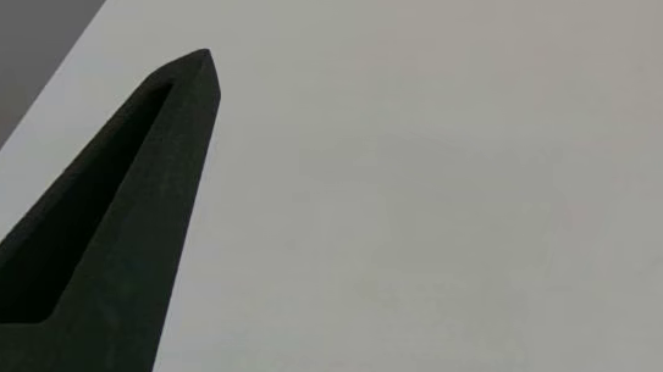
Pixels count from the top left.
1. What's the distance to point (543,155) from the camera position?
around 38.5 cm
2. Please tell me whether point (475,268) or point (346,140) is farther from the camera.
point (346,140)
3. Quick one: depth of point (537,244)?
around 34.7 cm
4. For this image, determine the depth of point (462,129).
around 40.3 cm
